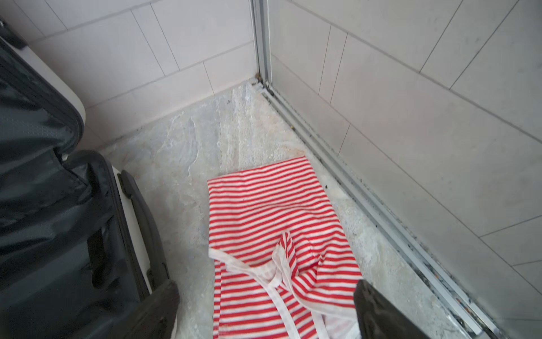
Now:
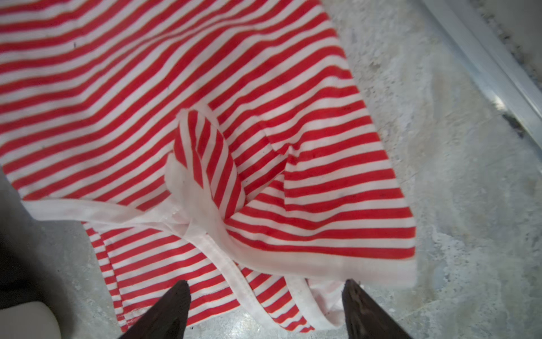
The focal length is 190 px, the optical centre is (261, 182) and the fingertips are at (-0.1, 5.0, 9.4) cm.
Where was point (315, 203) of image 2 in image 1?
[330, 280]
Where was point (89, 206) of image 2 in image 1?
[231, 258]
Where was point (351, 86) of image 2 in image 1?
[345, 239]
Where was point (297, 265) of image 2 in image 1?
[320, 307]
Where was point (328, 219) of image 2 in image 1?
[335, 288]
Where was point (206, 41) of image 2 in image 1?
[293, 211]
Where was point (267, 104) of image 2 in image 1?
[312, 237]
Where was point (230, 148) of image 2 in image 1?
[295, 250]
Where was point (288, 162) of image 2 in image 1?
[320, 261]
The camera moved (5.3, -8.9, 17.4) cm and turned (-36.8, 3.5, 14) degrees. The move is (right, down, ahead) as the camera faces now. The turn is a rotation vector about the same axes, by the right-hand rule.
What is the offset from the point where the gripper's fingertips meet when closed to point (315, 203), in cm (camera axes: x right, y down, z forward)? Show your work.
Match in image 1: (330, 280)
Lens distortion: small, but non-square pixels can throw off triangulation
Depth ≈ 10.8 cm
Right of the camera = (x - centre x) × depth / focal length = (315 - 261) × 10.8 / 190 = 3.1 cm
Down from the camera = (y - centre y) × depth / focal length = (203 - 182) × 10.8 / 190 = 1.2 cm
Offset = (right, down, depth) - fingertips = (3.1, 1.2, 10.8) - (-0.1, 5.0, 9.4) = (3.2, -3.8, 1.4) cm
Would the fingertips close on that exact spot? no
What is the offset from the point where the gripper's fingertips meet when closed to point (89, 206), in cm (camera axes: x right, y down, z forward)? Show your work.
Match in image 1: (231, 258)
Lens distortion: small
Corrected for the turn = (231, 258) rotated by (36.8, -3.5, -14) degrees = (224, 139)
Shift in x = 224 - 89 = 135 px
Pixels from centre = 224 - 261 = -37 px
Depth = (focal length × move right - pixels from centre × move ahead) / shift = (190 × 5.3 - (-37) × 17.4) / 135 = (1007 - (-643.8)) / 135 = 1650.8 / 135 = 12.2 cm
Right of the camera = (x - centre x) × depth / focal length = (89 - 261) × 12.2 / 190 = -11.0 cm
Down from the camera = (y - centre y) × depth / focal length = (206 - 182) × 12.2 / 190 = 1.5 cm
Offset = (right, down, depth) - fingertips = (-11.0, 1.5, 12.2) - (-0.1, 5.0, 9.4) = (-10.9, -3.5, 2.8) cm
Would the fingertips close on that exact spot? no
